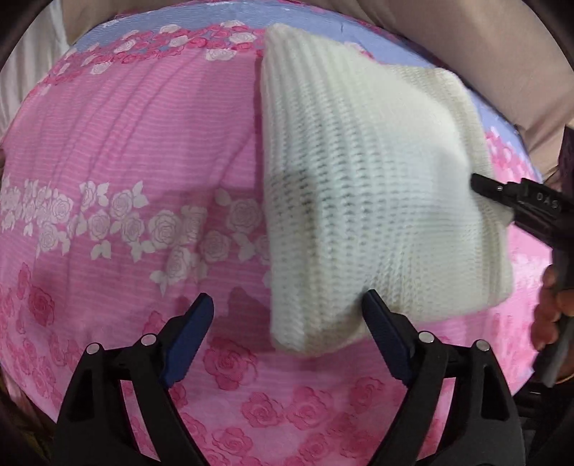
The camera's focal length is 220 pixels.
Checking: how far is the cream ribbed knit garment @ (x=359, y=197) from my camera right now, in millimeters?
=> roughly 94 millimeters
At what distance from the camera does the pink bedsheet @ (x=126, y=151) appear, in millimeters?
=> roughly 132 millimeters
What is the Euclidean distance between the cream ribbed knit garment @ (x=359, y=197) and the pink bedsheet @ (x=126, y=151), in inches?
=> roughly 6.8 inches
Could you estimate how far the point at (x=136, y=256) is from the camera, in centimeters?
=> roughly 11.5 centimeters
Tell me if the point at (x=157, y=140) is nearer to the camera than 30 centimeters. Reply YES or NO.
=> YES
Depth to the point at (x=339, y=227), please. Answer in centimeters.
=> roughly 9.7 centimeters
